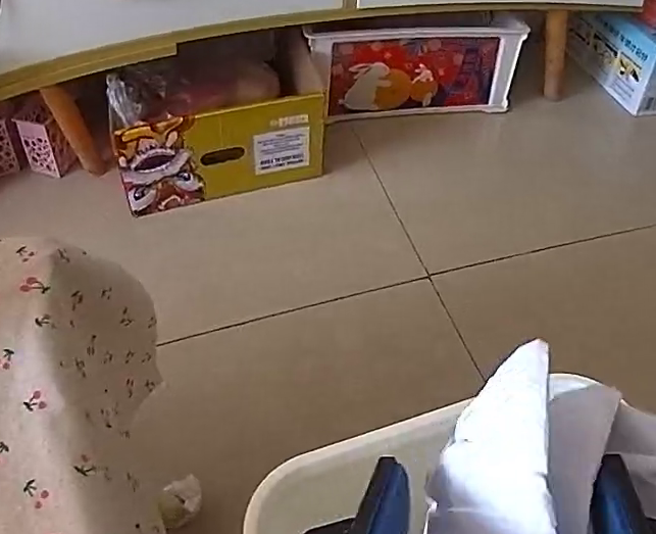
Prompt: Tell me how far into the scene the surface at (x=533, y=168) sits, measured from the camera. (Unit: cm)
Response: 89.6 centimeters

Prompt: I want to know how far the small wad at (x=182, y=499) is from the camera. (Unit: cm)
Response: 53.7 centimeters

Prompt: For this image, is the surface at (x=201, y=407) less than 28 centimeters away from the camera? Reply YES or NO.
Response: NO

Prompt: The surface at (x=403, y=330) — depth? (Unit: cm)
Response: 69.9 centimeters

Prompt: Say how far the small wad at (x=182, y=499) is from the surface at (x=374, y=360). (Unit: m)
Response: 0.256 meters

